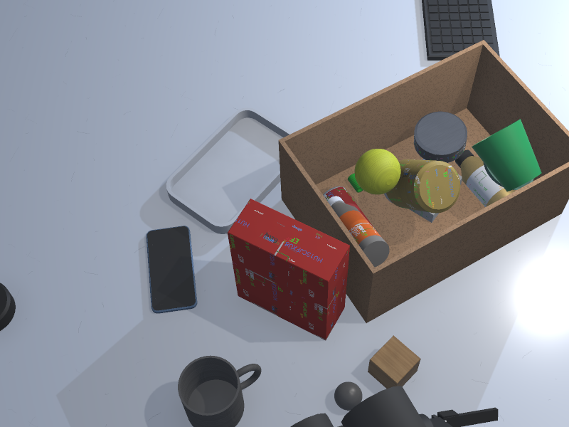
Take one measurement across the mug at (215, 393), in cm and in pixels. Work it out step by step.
Actual span ≈ 9.1 cm
Endpoints: (178, 386), (242, 398)
Span in pixels = sqrt((242 - 178)^2 + (398 - 386)^2) = 65 px
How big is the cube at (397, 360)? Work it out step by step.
Actual span ≈ 6.6 cm
Endpoints: (379, 381), (408, 348)
Span in pixels = sqrt((408 - 379)^2 + (381 - 348)^2) = 44 px
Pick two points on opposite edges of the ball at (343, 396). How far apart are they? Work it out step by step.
Actual span ≈ 4.0 cm
Endpoints: (336, 403), (358, 386)
Span in pixels = sqrt((358 - 336)^2 + (403 - 386)^2) = 28 px
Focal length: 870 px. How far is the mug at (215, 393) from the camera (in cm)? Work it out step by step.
Distance = focal length * actual span / span in pixels = 870 * 9.1 / 65 = 121.8 cm
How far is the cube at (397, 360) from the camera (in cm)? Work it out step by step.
Distance = focal length * actual span / span in pixels = 870 * 6.6 / 44 = 130.5 cm
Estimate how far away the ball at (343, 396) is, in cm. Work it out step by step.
Distance = focal length * actual span / span in pixels = 870 * 4.0 / 28 = 124.3 cm
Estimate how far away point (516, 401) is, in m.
1.265
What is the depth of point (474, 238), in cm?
129.2
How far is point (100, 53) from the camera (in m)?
1.622
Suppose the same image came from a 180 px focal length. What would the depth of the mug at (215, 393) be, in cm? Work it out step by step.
Distance = focal length * actual span / span in pixels = 180 * 9.1 / 65 = 25.2 cm
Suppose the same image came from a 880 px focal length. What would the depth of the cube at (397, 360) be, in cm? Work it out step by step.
Distance = focal length * actual span / span in pixels = 880 * 6.6 / 44 = 132.0 cm
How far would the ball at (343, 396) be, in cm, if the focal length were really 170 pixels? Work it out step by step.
Distance = focal length * actual span / span in pixels = 170 * 4.0 / 28 = 24.3 cm
